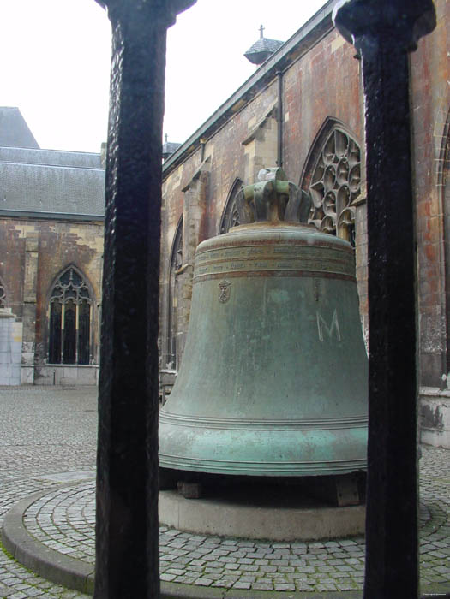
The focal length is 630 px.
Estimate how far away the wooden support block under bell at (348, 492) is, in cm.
316.8
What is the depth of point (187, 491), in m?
3.285
